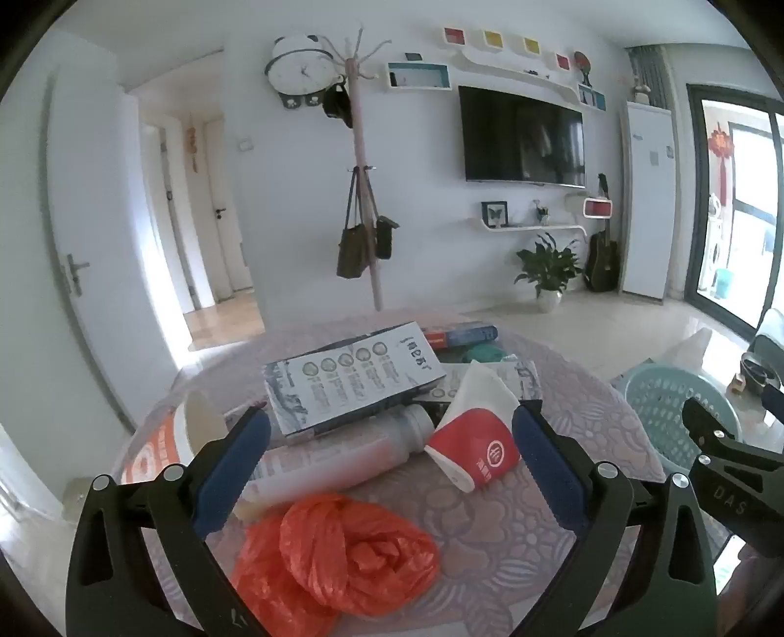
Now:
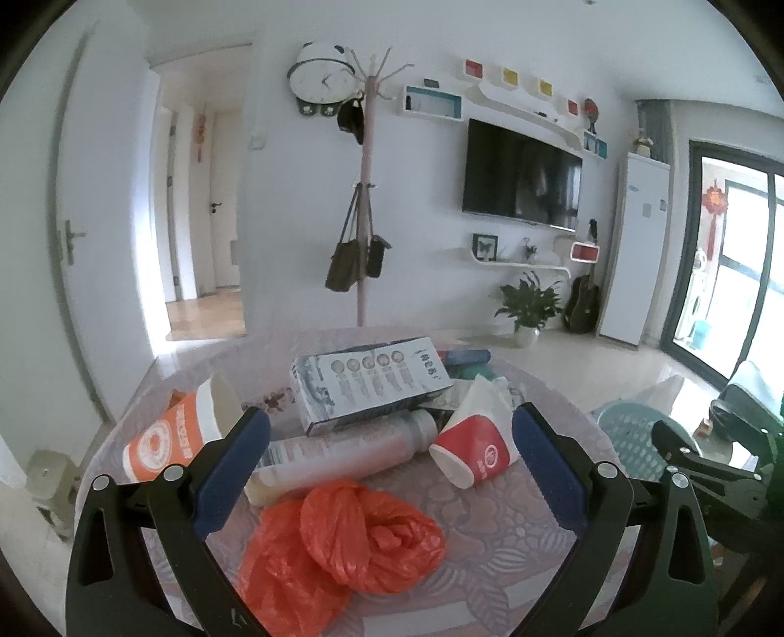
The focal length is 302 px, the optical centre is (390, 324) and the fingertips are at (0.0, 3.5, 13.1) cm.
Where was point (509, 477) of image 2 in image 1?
[520, 474]
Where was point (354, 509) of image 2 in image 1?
[331, 528]
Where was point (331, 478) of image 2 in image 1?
[314, 491]
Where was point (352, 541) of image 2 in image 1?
[329, 563]
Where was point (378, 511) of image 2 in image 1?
[359, 528]
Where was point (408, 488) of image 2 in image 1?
[404, 495]
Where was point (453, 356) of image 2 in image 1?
[454, 337]
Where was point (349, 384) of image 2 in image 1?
[323, 387]
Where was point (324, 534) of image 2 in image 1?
[299, 555]
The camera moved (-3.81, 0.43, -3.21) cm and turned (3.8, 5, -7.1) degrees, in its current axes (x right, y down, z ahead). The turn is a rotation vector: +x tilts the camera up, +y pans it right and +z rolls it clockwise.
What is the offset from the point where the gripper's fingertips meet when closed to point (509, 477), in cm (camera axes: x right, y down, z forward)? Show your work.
Match in image 1: (520, 474)
Lens distortion: too large to triangulate
Depth by eye ≈ 23.5 cm
Right of the camera ≈ 10.9 cm
Down from the camera ≈ 14.0 cm
From the fingertips = (right, down, depth) - fingertips = (10.9, 14.0, 23.5) - (0.0, 3.5, 13.1) = (10.9, 10.5, 10.4) cm
If I closed now, would that point be between the fingertips? no
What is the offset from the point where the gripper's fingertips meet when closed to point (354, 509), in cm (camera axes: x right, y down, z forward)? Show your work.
Match in image 1: (331, 528)
Lens distortion: too large to triangulate
Depth by eye ≈ 16.6 cm
Right of the camera ≈ -2.3 cm
Down from the camera ≈ 11.8 cm
From the fingertips = (right, down, depth) - fingertips = (-2.3, 11.8, 16.6) - (0.0, 3.5, 13.1) = (-2.3, 8.3, 3.5) cm
If I closed now, would that point be between the fingertips? no
